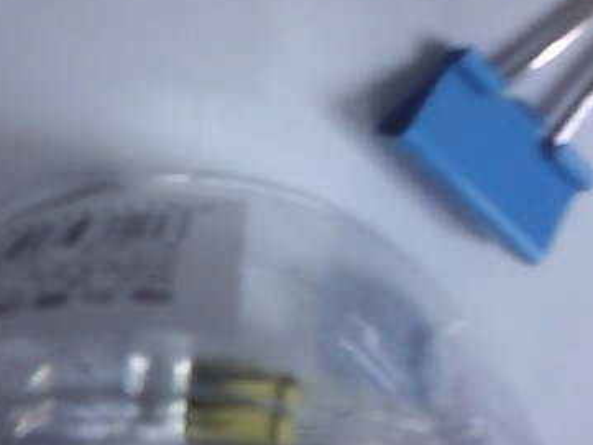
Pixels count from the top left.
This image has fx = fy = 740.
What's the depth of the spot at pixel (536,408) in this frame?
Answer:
4.6 inches
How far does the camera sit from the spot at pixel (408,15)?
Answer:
3.7 inches
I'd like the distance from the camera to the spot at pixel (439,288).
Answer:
4.3 inches
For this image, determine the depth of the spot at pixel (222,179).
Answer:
4.0 inches
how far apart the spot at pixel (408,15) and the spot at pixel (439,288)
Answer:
1.5 inches
